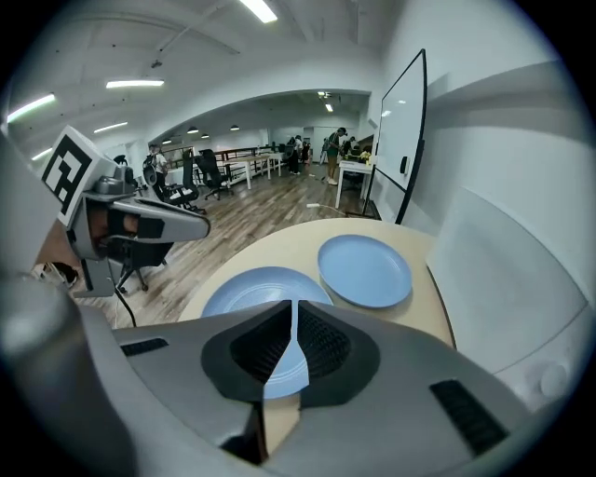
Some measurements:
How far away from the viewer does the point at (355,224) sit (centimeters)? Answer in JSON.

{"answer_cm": 55.7}

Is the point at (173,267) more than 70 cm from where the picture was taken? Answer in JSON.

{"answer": true}

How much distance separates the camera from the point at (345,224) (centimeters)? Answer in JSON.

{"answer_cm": 55.7}

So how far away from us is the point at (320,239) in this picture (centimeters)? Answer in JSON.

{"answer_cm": 47.1}

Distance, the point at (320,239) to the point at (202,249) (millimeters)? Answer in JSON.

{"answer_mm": 1636}

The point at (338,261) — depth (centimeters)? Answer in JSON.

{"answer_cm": 37.3}

